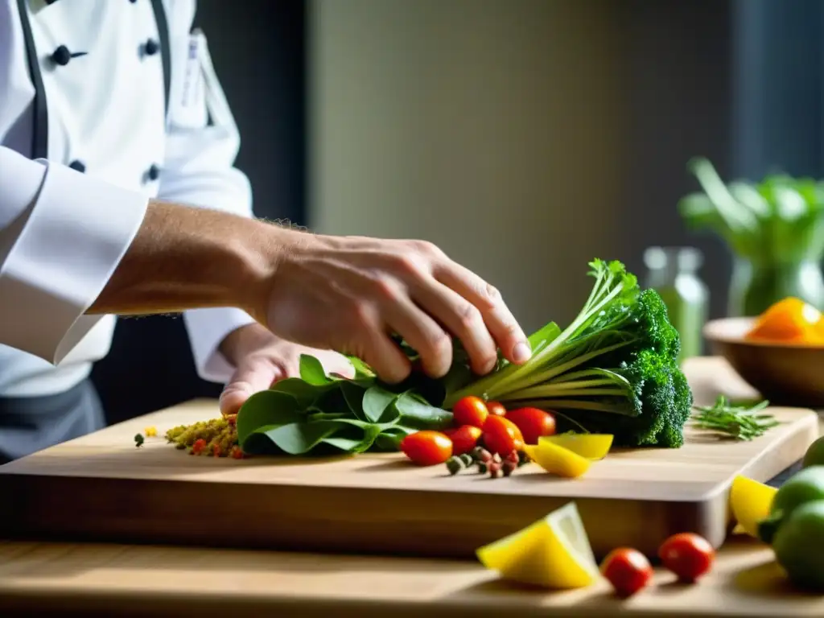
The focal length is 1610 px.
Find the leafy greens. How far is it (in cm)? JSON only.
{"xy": [556, 378], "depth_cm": 100.9}
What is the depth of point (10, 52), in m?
1.072
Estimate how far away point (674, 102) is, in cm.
215.2
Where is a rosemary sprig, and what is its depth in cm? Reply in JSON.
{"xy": [734, 418], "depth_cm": 102.1}
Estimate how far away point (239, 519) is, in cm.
87.4
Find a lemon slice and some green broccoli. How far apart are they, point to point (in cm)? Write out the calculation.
Lemon slice: pixel (545, 553), depth ≈ 78.1 cm
Green broccoli: pixel (605, 366), depth ≈ 100.3 cm
Gap in the image plane ≈ 10.0 cm
Depth gap = 100.3 - 78.1 = 22.2 cm
Total distance = √(gap in the image plane² + depth gap²) = √(10.0² + 22.2²) = 24.3 cm
